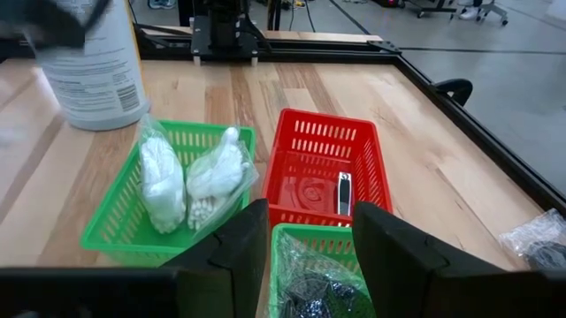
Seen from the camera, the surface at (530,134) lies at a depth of 2.2 m.
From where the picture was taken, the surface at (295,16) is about 3.6 m away.
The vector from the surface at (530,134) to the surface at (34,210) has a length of 2.9 m.
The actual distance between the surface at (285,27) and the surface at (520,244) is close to 3.3 m.
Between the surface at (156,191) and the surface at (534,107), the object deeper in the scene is the surface at (534,107).
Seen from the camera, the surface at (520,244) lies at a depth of 0.3 m.
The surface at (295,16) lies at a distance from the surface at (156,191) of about 3.9 m.
